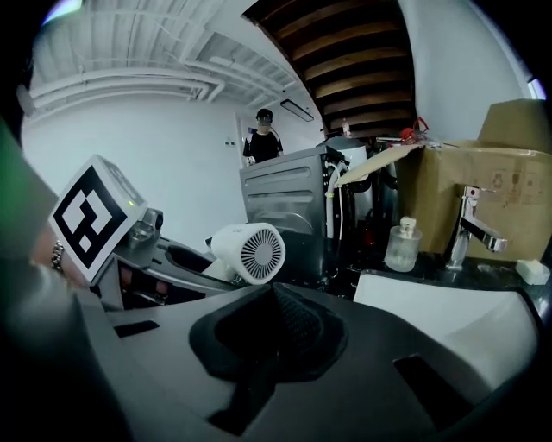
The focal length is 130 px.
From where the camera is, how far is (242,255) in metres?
0.130

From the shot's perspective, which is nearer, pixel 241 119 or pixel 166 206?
pixel 166 206

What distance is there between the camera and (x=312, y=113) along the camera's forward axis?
9.347 ft

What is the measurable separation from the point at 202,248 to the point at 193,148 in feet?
4.876

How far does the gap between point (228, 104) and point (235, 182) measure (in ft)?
4.724

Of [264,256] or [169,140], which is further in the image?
[169,140]

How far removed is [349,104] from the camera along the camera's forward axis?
4.078 feet

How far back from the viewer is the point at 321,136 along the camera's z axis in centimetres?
433.6

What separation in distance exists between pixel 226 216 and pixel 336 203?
1.917 metres

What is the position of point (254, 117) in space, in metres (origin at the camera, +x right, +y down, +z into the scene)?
(-0.412, -2.033, 2.252)

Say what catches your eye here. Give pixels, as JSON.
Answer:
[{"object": "tap", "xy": [475, 227]}, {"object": "small clear bottle", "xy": [402, 245]}]

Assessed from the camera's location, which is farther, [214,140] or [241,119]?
[241,119]

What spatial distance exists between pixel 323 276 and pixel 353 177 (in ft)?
0.804

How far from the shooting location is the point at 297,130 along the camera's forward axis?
3286mm

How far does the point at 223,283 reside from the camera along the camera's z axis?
0.394 feet

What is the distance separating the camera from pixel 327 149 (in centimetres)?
42.0

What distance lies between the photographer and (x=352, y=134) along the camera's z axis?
1690 millimetres

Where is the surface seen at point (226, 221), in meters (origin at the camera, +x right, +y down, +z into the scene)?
(-0.815, 0.060, 2.099)
